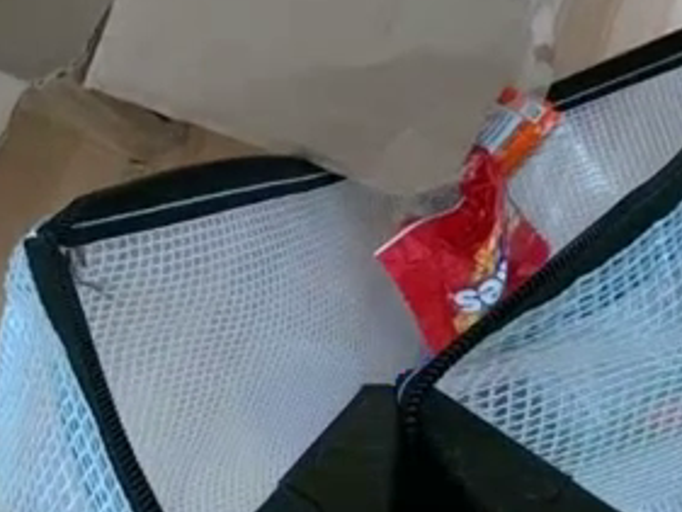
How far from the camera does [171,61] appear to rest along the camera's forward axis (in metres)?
0.225

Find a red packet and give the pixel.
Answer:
[472, 258]

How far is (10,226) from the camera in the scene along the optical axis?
14.02 inches

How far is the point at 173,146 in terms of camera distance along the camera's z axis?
0.351 metres

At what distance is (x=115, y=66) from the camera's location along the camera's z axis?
0.225m

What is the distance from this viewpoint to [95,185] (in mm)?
354

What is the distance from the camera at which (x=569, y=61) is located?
336 millimetres

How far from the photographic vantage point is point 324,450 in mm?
81

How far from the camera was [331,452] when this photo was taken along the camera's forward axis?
0.080 metres
